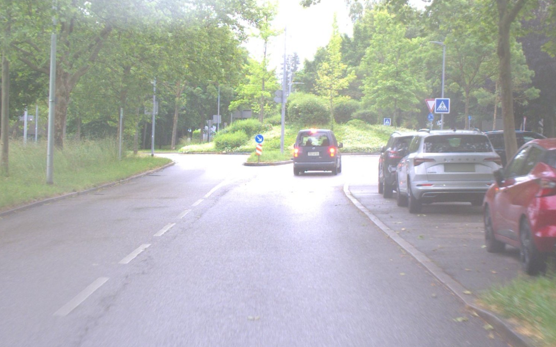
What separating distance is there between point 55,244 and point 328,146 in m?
33.5

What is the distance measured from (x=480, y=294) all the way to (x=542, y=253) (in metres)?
1.68

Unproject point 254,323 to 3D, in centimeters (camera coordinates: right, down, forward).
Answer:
(-19, 120, 1046)

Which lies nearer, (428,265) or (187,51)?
(428,265)

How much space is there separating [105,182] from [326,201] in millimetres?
10753

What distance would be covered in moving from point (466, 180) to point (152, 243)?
26.5ft

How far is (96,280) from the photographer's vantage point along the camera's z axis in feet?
44.4

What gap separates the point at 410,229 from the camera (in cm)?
1981

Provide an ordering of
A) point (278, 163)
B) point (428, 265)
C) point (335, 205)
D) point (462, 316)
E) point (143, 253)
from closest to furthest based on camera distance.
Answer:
point (462, 316), point (428, 265), point (143, 253), point (335, 205), point (278, 163)

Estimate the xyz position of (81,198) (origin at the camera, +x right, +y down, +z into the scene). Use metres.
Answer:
(-4.63, 0.59, 30.33)

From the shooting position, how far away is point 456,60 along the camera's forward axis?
73.5 m

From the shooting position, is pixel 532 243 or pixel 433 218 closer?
pixel 532 243

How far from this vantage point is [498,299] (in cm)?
1114

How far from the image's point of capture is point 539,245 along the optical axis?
44.0 ft

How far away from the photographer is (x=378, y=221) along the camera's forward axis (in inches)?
880

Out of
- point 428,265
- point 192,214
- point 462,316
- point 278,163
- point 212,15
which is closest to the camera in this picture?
point 462,316

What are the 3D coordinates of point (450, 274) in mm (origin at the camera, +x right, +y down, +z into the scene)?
(1812, 1055, 13620)

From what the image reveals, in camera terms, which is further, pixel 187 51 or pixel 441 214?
pixel 187 51

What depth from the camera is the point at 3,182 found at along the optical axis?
1194 inches

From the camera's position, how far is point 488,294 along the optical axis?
11.3 meters

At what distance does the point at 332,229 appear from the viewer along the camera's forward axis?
20.5 m

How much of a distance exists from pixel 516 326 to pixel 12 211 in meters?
16.7

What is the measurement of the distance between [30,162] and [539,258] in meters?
29.2
